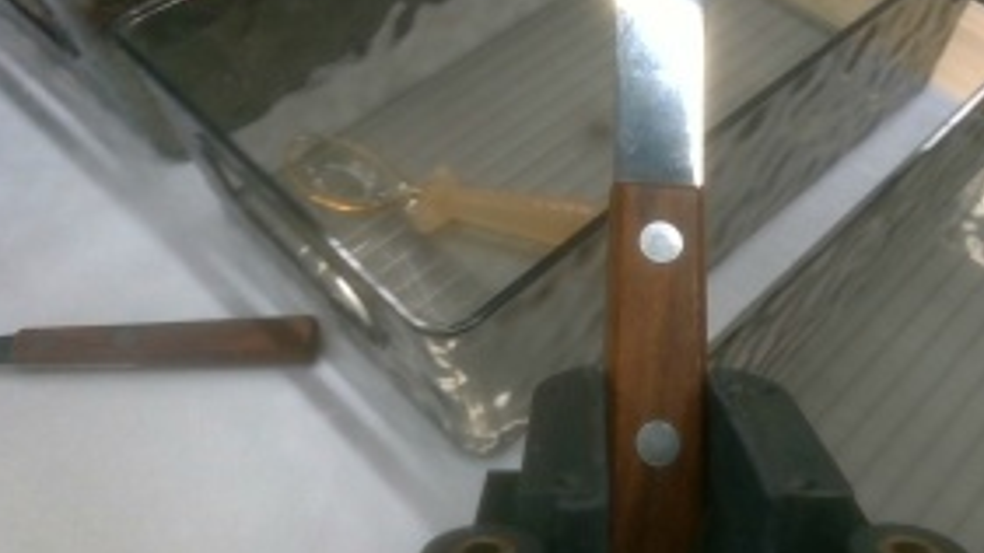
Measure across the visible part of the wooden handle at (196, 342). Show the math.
True size ≈ 9.7 cm
Edges: (11, 349), (316, 338)
Size in pixels = √((316 - 11)² + (349 - 338)²) = 305 px
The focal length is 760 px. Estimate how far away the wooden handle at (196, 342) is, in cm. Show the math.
Depth = focal length · true size / size in pixels = 760 · 9.7 / 305 = 24.2 cm
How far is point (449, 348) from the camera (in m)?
0.174
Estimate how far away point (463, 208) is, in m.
0.272
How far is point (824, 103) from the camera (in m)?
0.247
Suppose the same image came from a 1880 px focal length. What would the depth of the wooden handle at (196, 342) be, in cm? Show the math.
Depth = focal length · true size / size in pixels = 1880 · 9.7 / 305 = 59.8 cm
